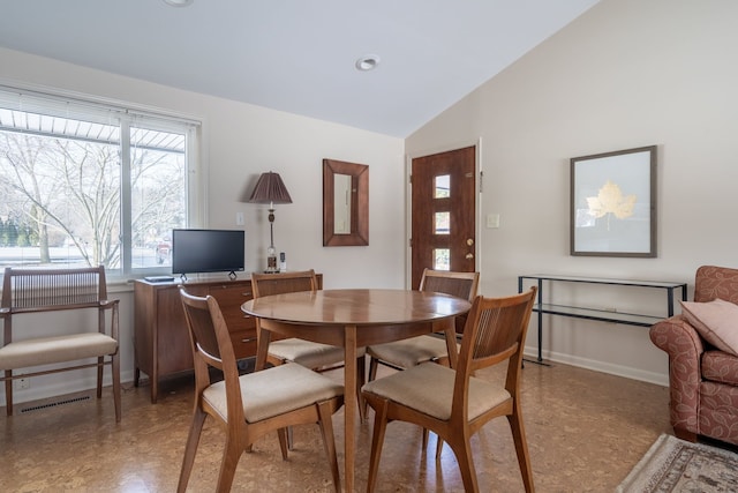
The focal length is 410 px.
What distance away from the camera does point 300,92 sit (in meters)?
3.51

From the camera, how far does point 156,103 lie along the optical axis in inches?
121

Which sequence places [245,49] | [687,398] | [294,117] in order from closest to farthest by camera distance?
[687,398]
[245,49]
[294,117]

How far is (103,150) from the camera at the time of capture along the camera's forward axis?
2945 mm

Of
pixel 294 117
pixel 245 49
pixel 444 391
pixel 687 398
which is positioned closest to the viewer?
pixel 444 391

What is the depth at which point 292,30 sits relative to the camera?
109 inches

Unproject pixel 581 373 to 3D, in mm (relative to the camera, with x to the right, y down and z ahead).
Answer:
(1661, 990, 3199)

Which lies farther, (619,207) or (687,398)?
(619,207)

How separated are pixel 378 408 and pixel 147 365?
1.92 meters

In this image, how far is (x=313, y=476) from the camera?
5.96 feet

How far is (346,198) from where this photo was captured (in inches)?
166

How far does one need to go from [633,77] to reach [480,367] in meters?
2.79

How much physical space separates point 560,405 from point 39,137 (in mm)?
3795

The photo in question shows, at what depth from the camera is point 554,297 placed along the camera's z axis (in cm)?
351

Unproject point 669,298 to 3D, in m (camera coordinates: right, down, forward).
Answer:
(1.96, 0.34, 2.67)

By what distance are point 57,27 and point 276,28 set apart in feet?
4.18

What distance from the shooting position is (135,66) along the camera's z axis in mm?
2844

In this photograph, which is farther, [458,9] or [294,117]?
[294,117]

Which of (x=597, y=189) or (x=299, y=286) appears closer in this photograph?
(x=299, y=286)

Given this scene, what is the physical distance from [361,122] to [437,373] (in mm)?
3082

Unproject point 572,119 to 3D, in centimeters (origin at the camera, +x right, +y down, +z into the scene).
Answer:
(168, -104, 338)

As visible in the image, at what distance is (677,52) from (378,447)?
10.7 ft

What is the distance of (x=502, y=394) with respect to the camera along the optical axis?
1571 millimetres
